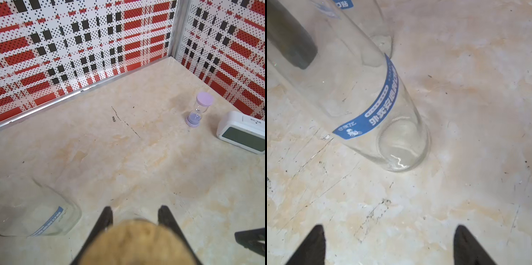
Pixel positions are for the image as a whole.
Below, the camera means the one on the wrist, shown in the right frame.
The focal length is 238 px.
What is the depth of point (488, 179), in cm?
26.0
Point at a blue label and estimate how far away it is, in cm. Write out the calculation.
Pixel: (380, 105)
Edge pixels: (349, 140), (396, 73)
Apparent span = sqrt((396 - 349)^2 + (140 - 73)^2) = 82 px
Physical span: about 6.2 cm
Depth = focal length * physical span / apparent span = 238 * 6.2 / 82 = 18.0 cm
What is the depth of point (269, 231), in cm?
33.2
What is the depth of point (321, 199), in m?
0.322
